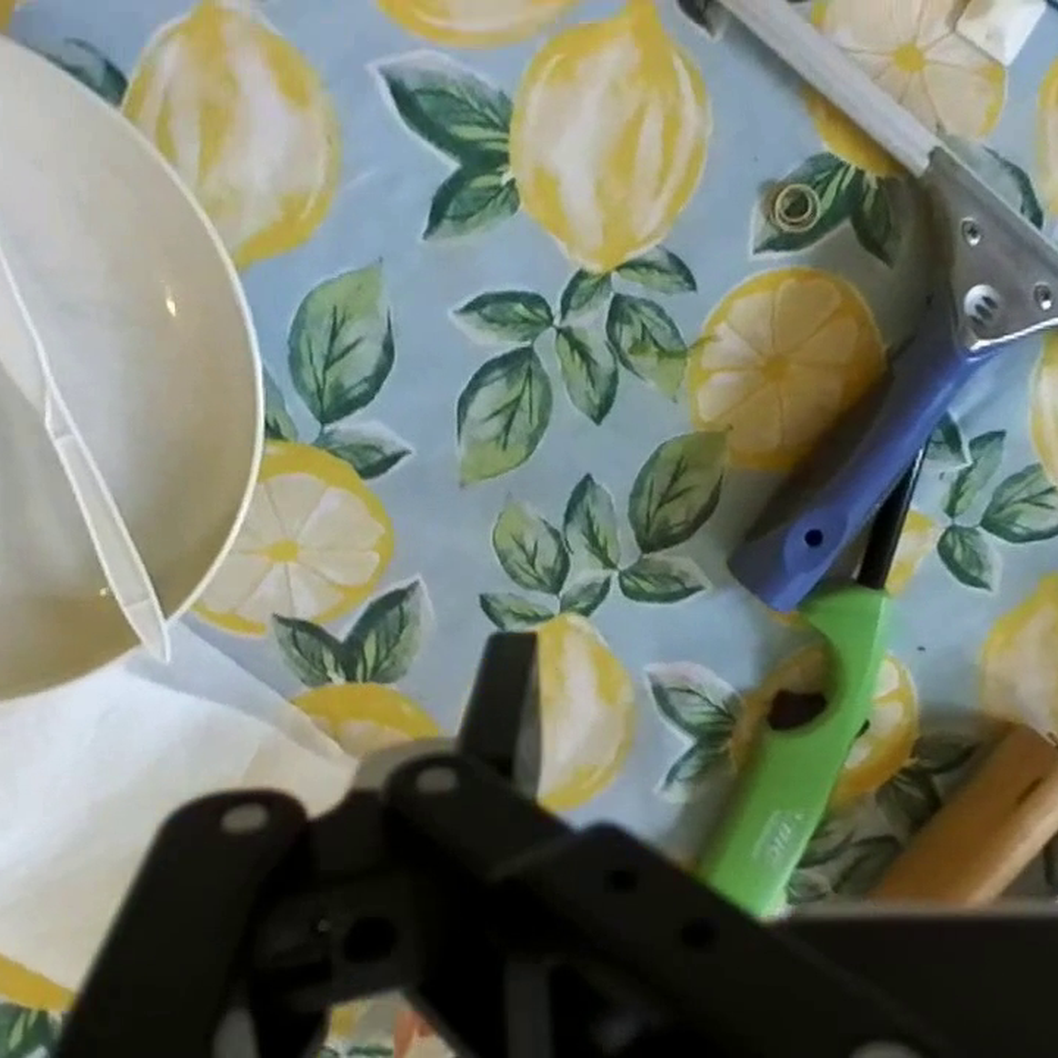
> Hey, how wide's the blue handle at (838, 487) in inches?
around 1.2 inches
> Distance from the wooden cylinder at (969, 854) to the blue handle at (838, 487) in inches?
around 6.8 inches
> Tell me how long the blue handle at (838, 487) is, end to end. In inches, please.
around 4.5 inches
